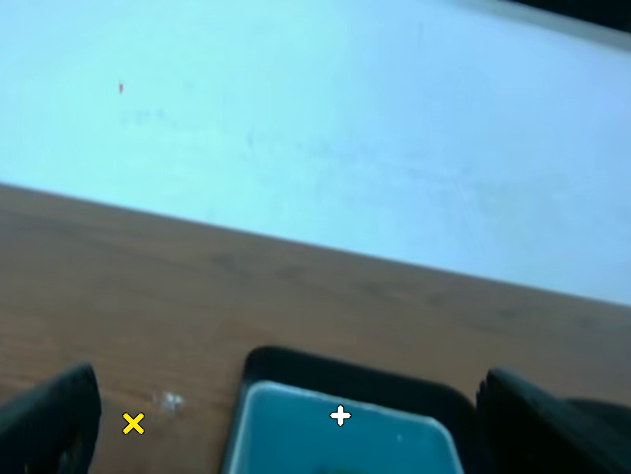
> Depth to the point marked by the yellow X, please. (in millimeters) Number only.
292
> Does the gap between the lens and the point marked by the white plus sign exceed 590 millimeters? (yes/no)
No
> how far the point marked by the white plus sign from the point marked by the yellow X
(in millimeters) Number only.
155
